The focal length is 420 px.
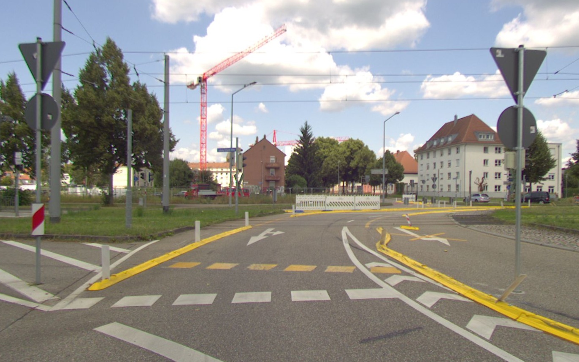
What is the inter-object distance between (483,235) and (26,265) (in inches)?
437

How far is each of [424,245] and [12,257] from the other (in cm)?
915

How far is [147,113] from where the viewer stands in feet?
127

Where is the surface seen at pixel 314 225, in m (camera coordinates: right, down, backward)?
(1.01, 1.71, -16.59)

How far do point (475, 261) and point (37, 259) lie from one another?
8.63 m

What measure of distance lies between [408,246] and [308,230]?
4917 mm

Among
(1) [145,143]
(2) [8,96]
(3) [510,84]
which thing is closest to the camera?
(3) [510,84]

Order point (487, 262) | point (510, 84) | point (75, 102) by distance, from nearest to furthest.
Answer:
point (510, 84)
point (487, 262)
point (75, 102)

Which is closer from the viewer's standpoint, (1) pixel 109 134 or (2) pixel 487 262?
(2) pixel 487 262

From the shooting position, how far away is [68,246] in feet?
34.7

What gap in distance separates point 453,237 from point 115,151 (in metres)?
34.9

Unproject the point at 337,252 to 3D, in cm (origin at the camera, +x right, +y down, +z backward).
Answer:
(103, 147, -884)

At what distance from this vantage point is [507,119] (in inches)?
220

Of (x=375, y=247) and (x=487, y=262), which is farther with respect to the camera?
(x=375, y=247)

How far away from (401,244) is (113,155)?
1368 inches

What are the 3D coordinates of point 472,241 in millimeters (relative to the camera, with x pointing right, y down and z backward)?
(4598, 1475, -10418)

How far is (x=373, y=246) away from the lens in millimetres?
9725

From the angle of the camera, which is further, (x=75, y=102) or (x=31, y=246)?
(x=75, y=102)

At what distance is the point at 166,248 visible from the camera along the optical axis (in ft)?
32.7

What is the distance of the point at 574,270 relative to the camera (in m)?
6.50

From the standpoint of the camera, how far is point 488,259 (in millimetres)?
7712

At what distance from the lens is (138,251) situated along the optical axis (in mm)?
9485

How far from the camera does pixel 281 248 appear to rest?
31.3ft
